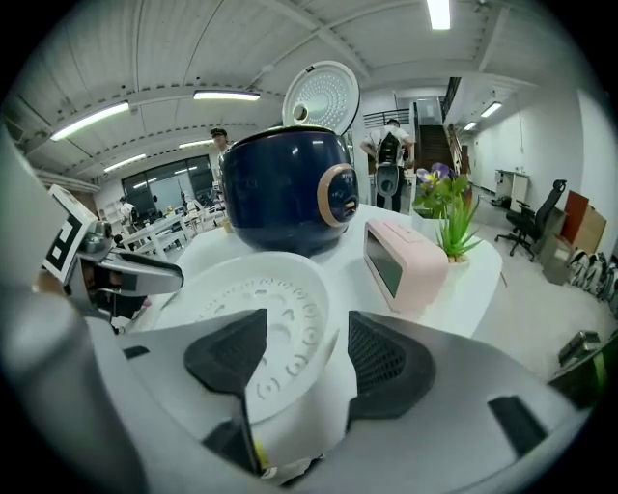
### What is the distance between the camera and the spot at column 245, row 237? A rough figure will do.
26 centimetres

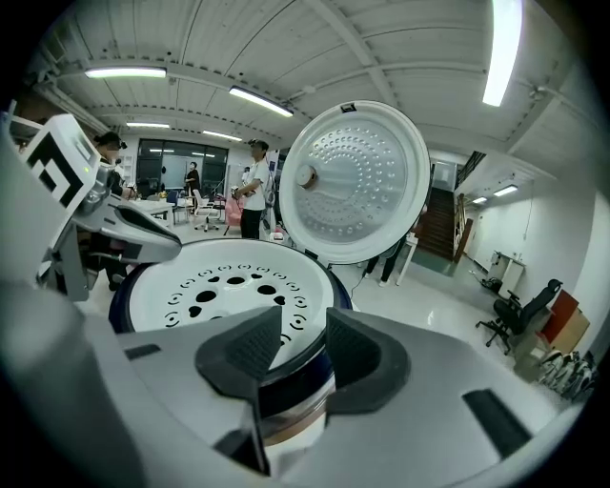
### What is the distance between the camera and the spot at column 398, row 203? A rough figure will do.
15 centimetres

